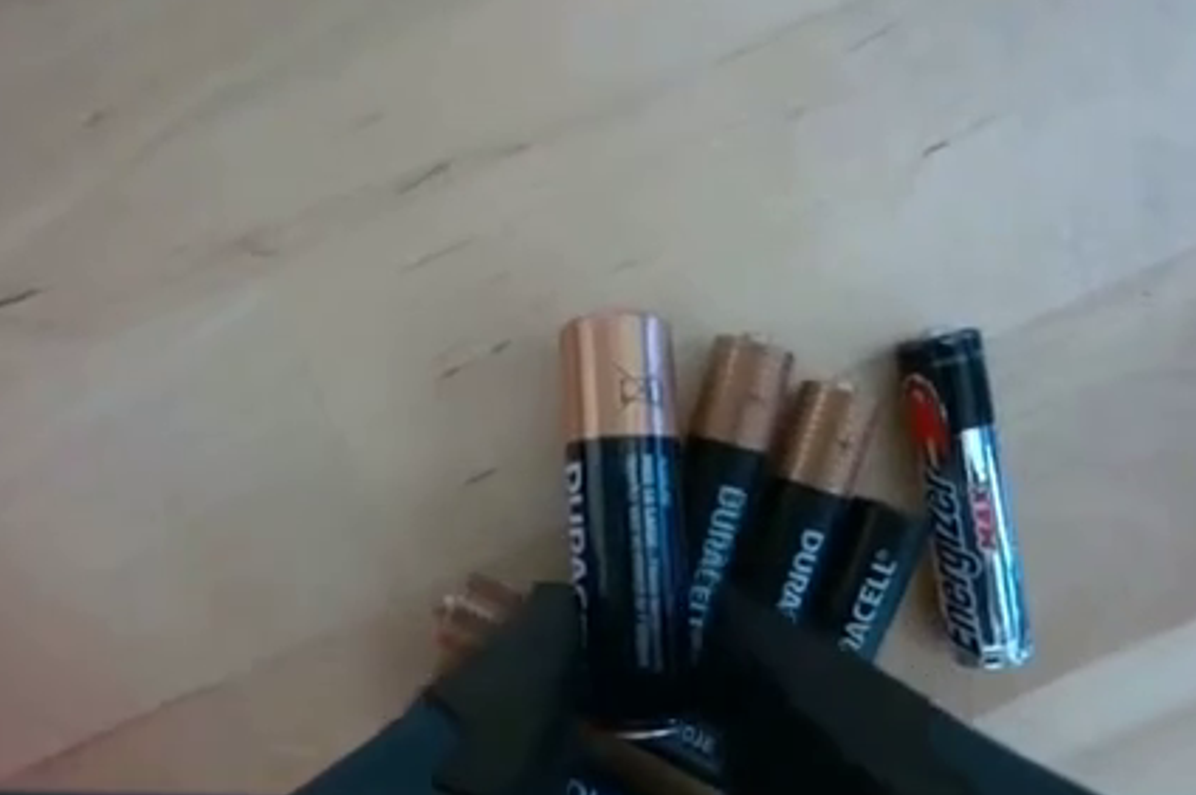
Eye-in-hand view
**Question:** What's the span of the battery @ column 952, row 413 along its longest direction?
**Answer:** 4.2 cm

**Question:** What's the camera's distance to the battery @ column 952, row 413?
**Answer:** 11.0 cm

